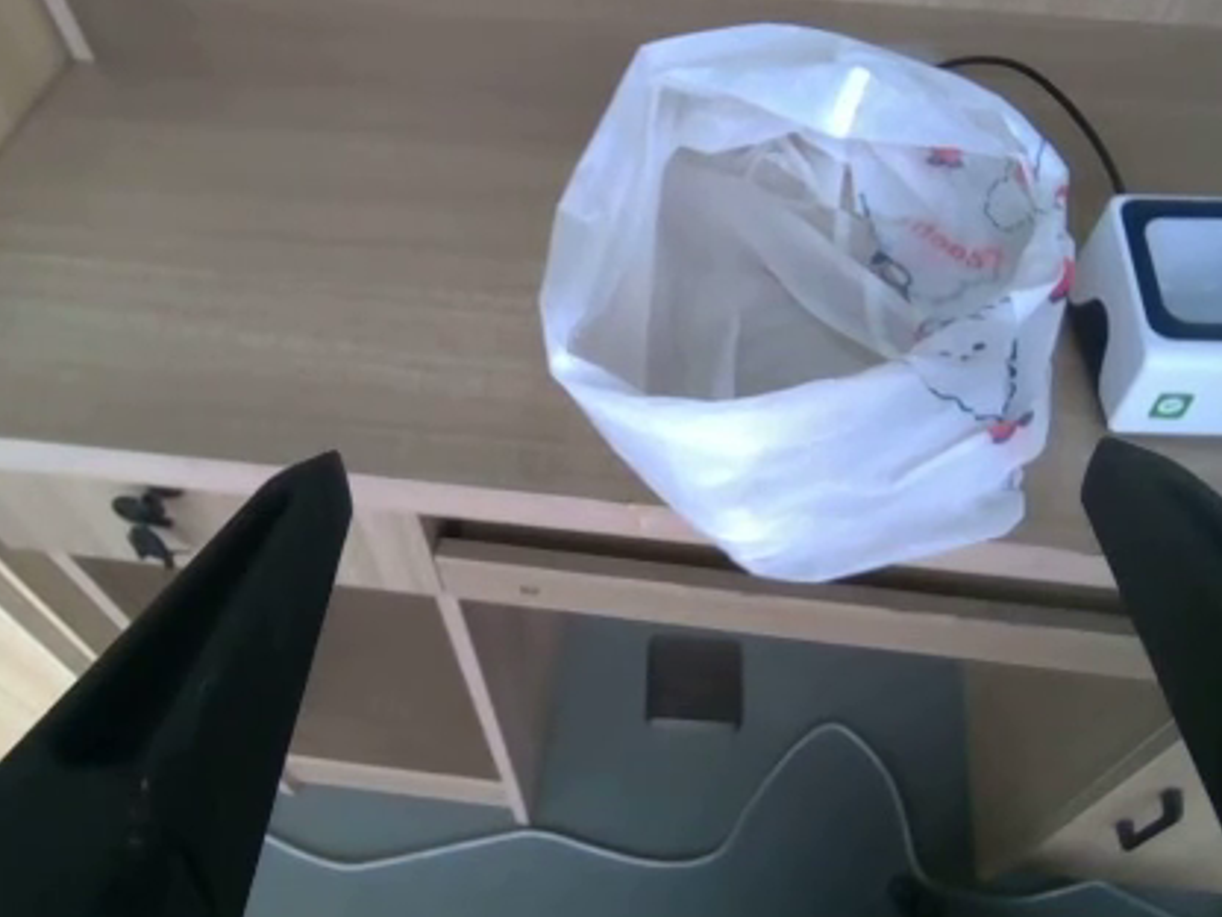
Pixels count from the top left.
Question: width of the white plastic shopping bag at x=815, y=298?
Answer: 24.9 cm

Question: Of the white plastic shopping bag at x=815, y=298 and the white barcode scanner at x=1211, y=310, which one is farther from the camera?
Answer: The white plastic shopping bag

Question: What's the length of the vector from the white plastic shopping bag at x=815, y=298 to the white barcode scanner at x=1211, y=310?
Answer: 19.4 cm

